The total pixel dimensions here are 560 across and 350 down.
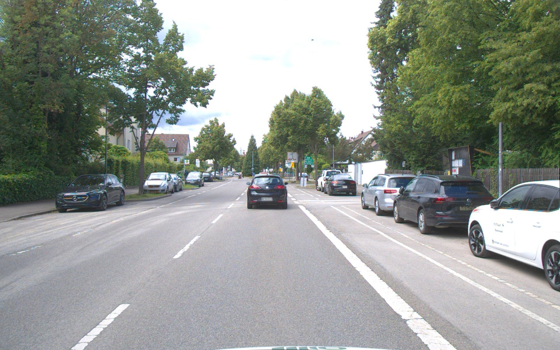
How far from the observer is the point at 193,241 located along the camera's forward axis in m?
10.6

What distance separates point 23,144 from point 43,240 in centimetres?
1454

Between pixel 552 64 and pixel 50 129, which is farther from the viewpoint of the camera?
pixel 50 129

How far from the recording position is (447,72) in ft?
64.3

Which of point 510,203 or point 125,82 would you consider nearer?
point 510,203

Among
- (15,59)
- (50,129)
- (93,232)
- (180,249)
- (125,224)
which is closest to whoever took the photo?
(180,249)

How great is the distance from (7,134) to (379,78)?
92.4ft

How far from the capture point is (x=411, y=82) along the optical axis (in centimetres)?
2924

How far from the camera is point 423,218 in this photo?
40.6ft

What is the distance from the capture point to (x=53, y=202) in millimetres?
23645

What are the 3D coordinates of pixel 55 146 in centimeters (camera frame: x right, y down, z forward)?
(-1265, -136, 2603)

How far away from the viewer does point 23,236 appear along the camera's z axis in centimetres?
1205

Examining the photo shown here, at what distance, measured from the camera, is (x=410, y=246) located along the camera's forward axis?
10.1 meters

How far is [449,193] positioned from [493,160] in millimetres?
9708

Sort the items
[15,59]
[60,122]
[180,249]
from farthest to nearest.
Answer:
[60,122] → [15,59] → [180,249]

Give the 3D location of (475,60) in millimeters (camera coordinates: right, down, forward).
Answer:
(8414, -4704, 20795)

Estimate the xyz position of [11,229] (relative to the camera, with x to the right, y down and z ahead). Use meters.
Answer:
(-7.94, 1.58, 13.70)

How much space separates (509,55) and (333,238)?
351 inches

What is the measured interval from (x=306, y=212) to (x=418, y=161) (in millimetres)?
12674

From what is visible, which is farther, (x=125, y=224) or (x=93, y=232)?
(x=125, y=224)

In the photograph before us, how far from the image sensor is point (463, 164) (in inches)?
844

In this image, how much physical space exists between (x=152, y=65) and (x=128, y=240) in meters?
18.8

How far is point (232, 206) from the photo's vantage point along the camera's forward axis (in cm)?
2145
